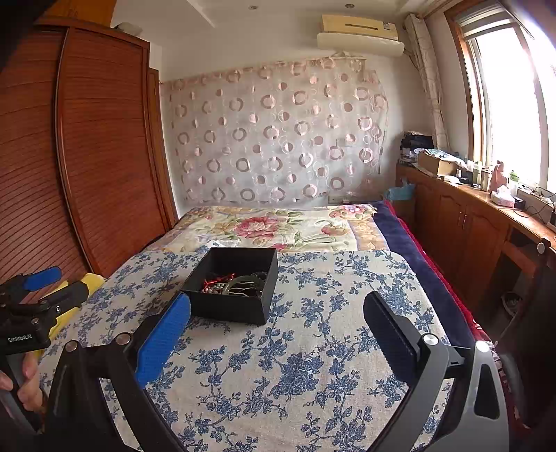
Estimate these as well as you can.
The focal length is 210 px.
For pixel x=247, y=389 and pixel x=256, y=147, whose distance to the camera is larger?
Pixel x=256, y=147
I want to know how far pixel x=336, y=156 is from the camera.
Approx. 6.5 ft
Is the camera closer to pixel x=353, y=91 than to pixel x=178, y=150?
Yes
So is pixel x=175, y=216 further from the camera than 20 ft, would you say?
No
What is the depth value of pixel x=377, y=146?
Approx. 6.1 ft
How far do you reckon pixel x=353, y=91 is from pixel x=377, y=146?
Approx. 2.0 ft
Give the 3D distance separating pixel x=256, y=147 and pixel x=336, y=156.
Approx. 2.6 ft
